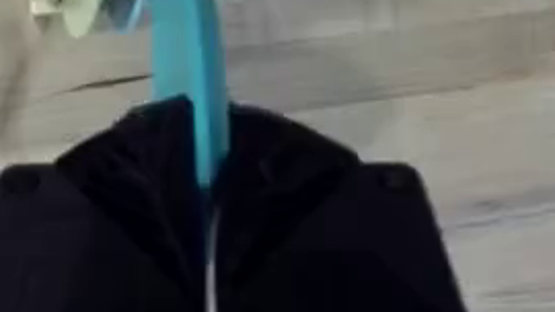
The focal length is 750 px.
In the depth comparison of pixel [99, 103] and pixel [547, 183], the closer one is pixel [99, 103].
Pixel [264, 31] is at a depth of 47.2 cm.
The camera sees pixel [445, 3] at a depth of 50.4 cm.
In the real scene, pixel [445, 3] and pixel [264, 31] are separated by 12.6 cm, point to point.
Along the camera's viewing axis, pixel [3, 157] is 43.5 cm out.
